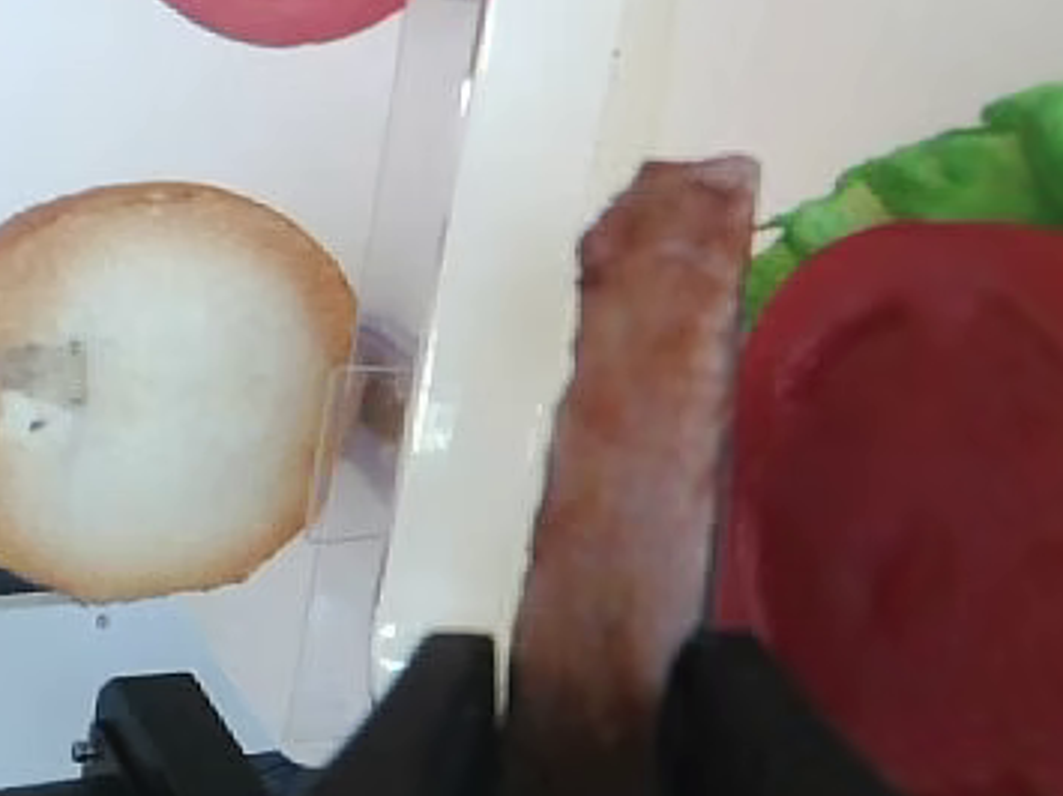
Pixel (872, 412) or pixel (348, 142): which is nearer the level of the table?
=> pixel (348, 142)
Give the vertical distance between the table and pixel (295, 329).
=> 0.9 inches
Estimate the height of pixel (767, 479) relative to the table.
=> 1.1 inches
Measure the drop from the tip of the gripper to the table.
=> 3.4 inches
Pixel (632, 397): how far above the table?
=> 3.6 inches
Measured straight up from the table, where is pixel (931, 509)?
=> 1.0 inches
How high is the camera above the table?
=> 6.2 inches
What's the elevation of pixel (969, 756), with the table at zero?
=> 1.0 inches
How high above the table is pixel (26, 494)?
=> 3.0 inches
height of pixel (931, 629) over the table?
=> 1.0 inches
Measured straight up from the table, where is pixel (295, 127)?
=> 0.0 inches
